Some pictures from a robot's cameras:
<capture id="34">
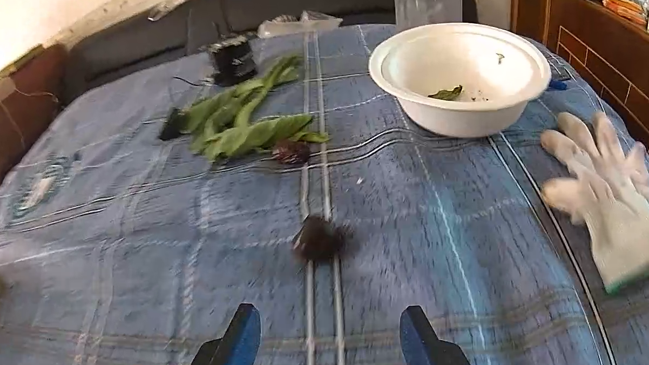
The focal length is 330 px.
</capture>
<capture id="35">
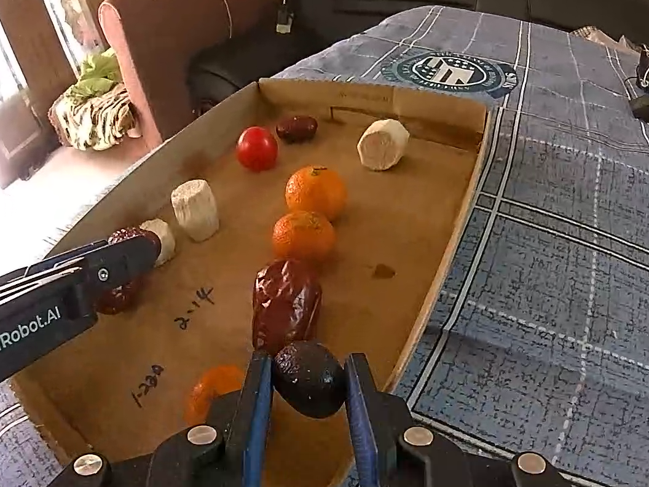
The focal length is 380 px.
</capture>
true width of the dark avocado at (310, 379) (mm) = 26
